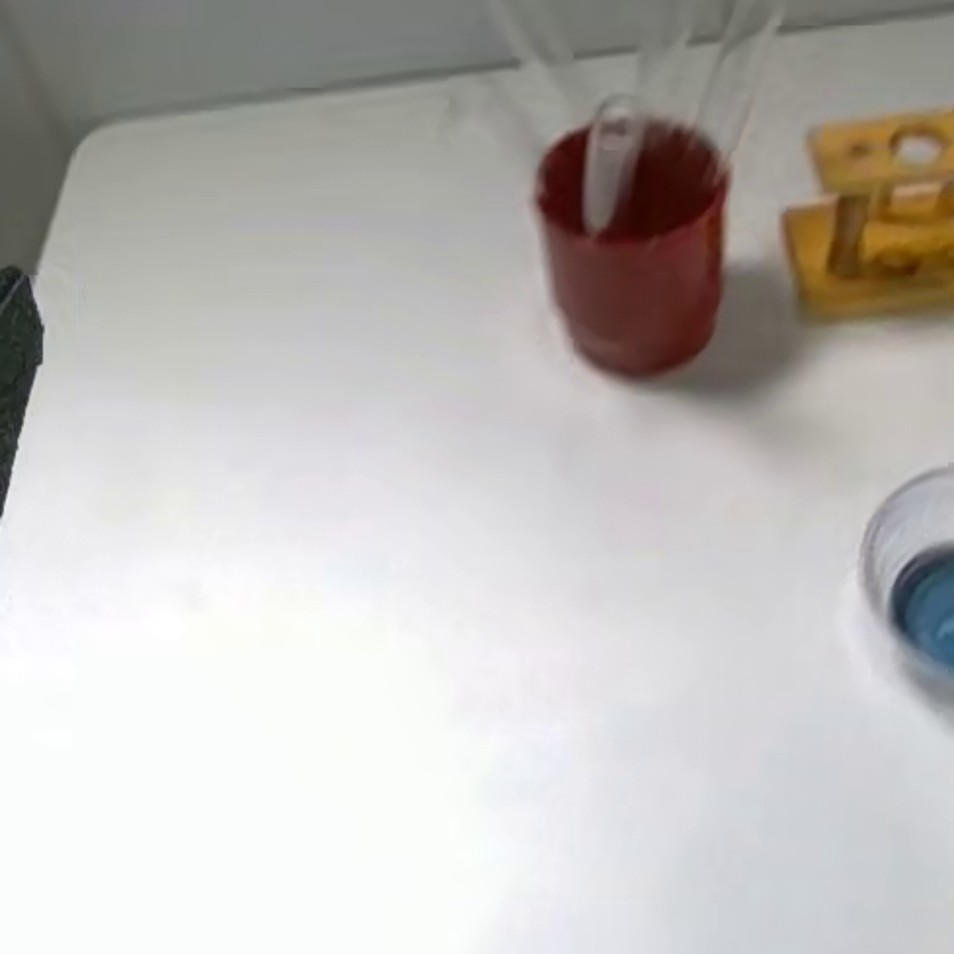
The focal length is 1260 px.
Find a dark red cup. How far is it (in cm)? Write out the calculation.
Location: (635, 272)
Edges: (545, 248), (720, 248)
Apparent size = 720 - 545 = 175 px
Real size ≈ 7.1 cm
Depth = focal length × real size / apparent size = 1260 × 7.1 / 175 = 51.1 cm
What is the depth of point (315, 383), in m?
0.60
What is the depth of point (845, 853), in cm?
41.7
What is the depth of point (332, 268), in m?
0.64
